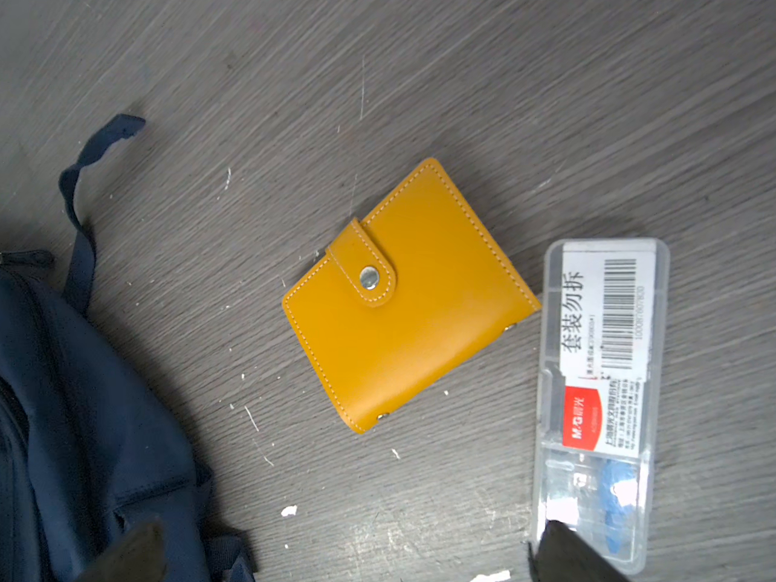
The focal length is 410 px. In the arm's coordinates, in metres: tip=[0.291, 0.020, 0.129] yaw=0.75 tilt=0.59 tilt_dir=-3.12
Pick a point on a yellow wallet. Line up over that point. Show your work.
Yellow wallet: at (415, 290)
Going straight down, the gripper lands at: (460, 393)
Error right in the picture ≈ -0.017 m
Error up in the picture ≈ 0.048 m
Picture right, in the arm's axes = (cos(yaw), sin(yaw)) = (cos(0.75), sin(0.75)) = (0.732, 0.682)
Picture up, in the arm's axes = (-sin(yaw), cos(yaw)) = (-0.682, 0.732)
Move = error right × picture right + error up × picture up = -0.017 × (0.732, 0.682) + 0.048 × (-0.682, 0.732) = (-0.045, 0.024) m
Goal = tip + move = (0.291, 0.020) + (-0.045, 0.024) = (0.246, 0.044) m
Length of the move = √((-0.045)² + 0.024²) = 0.051 m
Lined up already (within 0.02 m)? 0.051 ≥ 0.02, so no
